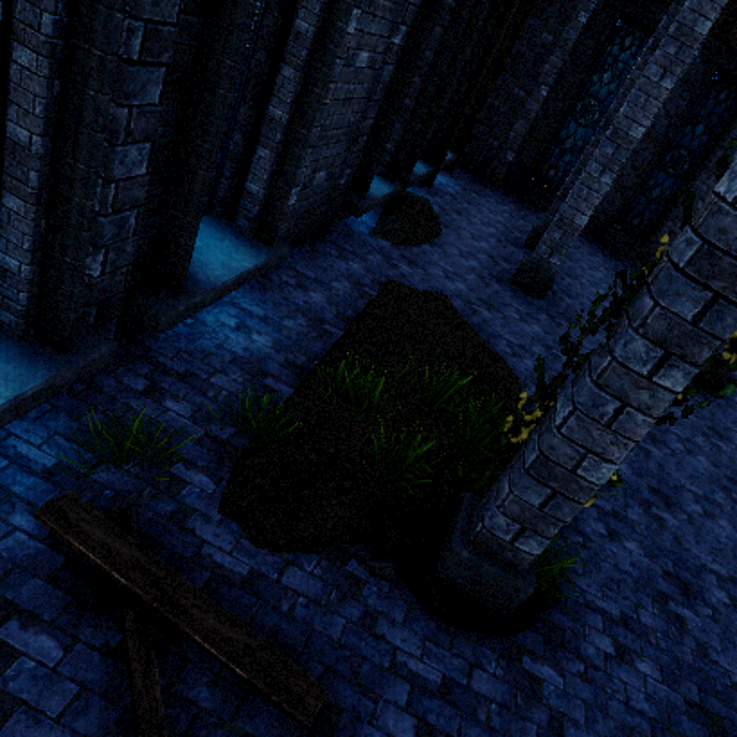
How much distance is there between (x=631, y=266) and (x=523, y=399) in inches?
600

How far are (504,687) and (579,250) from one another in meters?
14.2

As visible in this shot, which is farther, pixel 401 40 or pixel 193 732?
pixel 401 40

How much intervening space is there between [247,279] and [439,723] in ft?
14.5

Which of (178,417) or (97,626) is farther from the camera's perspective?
(178,417)

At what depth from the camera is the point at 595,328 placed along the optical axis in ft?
12.2

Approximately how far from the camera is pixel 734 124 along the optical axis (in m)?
15.4

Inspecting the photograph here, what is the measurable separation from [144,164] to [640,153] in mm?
16361

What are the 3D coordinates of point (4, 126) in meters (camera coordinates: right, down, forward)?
(-1.97, -1.31, 3.37)

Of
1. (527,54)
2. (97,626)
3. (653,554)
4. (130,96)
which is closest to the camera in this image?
(97,626)

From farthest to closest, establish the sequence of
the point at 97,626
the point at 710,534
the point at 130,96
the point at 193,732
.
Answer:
the point at 710,534 → the point at 130,96 → the point at 97,626 → the point at 193,732

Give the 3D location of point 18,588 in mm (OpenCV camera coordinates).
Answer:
(-1928, 1235, 3317)

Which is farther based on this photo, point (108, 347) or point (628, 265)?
point (628, 265)

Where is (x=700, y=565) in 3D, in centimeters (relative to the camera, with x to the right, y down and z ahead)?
(371, 220, 604)

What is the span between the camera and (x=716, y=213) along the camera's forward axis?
2882 mm

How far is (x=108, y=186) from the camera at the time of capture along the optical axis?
392 centimetres

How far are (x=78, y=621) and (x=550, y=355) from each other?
24.8 feet

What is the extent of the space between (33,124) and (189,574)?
2.72 meters

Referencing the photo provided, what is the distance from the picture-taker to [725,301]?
2.95 m

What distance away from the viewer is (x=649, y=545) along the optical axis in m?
5.97

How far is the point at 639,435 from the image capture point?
11.2 feet

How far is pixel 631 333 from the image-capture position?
3230 mm

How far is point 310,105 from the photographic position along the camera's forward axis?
5780mm
